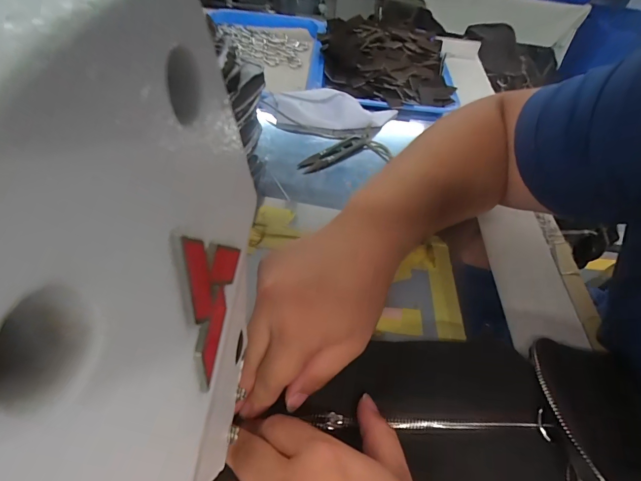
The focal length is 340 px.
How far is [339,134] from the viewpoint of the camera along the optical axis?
0.459 meters

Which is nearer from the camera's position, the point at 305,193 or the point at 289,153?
the point at 305,193

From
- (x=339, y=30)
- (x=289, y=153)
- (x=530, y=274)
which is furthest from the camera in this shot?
(x=339, y=30)

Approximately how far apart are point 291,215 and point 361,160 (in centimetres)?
12.6

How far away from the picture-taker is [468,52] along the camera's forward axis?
2.192ft

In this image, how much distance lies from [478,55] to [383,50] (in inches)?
8.89

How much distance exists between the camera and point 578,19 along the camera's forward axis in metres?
1.661

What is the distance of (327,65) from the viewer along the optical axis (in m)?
0.549

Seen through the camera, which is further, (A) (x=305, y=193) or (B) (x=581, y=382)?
(A) (x=305, y=193)

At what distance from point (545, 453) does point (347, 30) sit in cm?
63.9

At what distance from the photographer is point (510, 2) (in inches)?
65.01

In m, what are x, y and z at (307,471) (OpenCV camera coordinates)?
(-0.006, 0.112, 0.165)

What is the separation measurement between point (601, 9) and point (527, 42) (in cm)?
58.3

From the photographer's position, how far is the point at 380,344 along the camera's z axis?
10.88 inches

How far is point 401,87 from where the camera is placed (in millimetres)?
515

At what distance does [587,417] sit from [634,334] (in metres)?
0.076

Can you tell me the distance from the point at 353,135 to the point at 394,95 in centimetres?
11.1

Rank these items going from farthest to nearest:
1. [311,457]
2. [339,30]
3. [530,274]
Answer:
1. [339,30]
2. [530,274]
3. [311,457]

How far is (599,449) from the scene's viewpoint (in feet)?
0.867

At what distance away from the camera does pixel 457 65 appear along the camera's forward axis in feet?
2.196

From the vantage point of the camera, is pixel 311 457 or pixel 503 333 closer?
pixel 311 457

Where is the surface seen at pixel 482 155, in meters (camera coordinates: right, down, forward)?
(0.153, -0.080, 0.322)

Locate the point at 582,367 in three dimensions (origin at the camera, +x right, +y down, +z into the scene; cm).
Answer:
(21.7, 10.5, 28.3)
